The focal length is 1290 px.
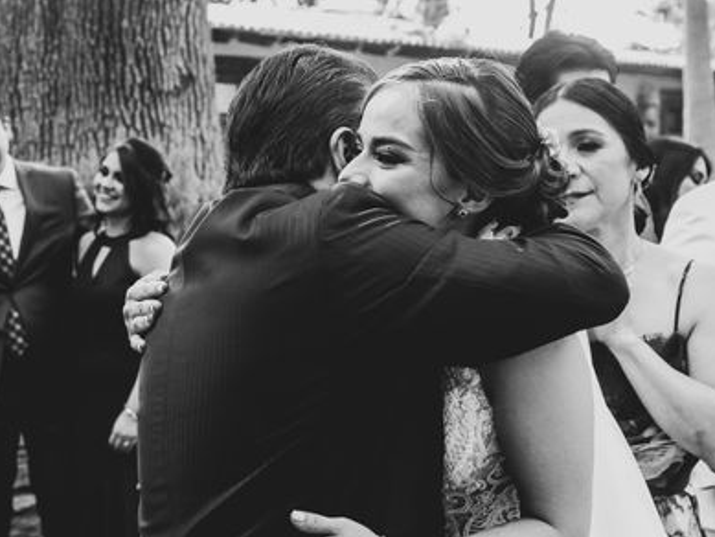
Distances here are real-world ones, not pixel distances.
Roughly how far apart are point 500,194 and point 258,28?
14401mm

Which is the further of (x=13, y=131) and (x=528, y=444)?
(x=13, y=131)

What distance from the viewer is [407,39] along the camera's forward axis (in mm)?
17074

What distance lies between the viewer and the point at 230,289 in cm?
174

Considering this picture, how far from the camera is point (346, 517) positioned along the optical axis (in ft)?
5.71

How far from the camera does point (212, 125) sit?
7.34 metres

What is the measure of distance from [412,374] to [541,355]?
192 mm

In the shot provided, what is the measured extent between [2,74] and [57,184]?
1.78 m

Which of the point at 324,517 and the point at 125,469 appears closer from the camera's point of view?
the point at 324,517

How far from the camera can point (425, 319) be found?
1.68m

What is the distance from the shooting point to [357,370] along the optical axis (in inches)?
67.3

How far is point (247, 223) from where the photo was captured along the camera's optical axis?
1804 mm

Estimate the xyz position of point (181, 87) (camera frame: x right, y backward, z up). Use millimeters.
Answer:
(-973, -7127, 1000)

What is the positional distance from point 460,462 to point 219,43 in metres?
15.0

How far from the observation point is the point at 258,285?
5.62 ft

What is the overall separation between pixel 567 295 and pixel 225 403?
1.59 ft

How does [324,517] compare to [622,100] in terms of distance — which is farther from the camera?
[622,100]

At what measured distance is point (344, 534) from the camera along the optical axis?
1.71 m

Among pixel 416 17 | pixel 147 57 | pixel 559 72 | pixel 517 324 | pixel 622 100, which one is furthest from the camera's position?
pixel 416 17

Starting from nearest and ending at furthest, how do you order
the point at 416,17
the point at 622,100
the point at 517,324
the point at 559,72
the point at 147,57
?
the point at 517,324, the point at 622,100, the point at 559,72, the point at 147,57, the point at 416,17

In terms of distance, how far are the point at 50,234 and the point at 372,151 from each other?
12.7 ft

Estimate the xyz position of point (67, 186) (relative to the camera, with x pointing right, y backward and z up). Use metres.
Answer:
(-1.27, -5.69, 0.36)

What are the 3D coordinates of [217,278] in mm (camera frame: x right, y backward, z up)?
(-191, -1768, -14)
